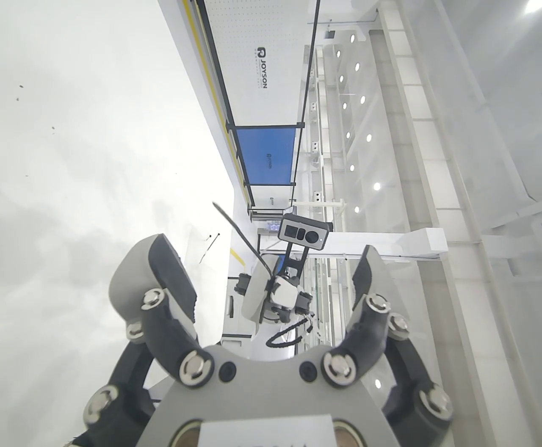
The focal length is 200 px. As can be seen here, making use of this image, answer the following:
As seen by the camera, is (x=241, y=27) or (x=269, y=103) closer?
(x=241, y=27)

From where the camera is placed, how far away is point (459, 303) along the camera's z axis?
2408mm

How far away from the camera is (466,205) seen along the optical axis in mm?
2838

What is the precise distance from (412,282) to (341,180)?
3284 mm

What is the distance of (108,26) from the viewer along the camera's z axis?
207mm

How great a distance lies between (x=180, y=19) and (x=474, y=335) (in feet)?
13.974

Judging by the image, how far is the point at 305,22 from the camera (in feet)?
4.908

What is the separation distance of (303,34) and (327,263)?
4732 mm

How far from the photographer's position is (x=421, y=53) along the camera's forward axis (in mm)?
3319

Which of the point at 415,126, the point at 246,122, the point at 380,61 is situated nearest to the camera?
the point at 246,122

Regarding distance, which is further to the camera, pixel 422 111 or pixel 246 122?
pixel 422 111

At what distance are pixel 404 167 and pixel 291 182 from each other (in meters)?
2.348

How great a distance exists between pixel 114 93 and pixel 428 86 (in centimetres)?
494.1

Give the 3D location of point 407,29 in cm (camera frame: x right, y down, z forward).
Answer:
(267.3, -396.0, 348.9)

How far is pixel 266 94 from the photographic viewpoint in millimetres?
2059

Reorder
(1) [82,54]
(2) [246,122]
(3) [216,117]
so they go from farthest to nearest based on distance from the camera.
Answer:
(2) [246,122], (3) [216,117], (1) [82,54]

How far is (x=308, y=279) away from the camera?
536.6 cm

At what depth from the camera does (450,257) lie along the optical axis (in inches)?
112.49

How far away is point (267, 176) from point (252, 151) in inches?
23.94

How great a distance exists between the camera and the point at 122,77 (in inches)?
9.19

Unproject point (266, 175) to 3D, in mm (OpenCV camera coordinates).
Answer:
(-30, -1073, 3340)

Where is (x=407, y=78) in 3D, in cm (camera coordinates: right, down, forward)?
(253.9, -289.1, 341.6)

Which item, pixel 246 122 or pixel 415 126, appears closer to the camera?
pixel 246 122
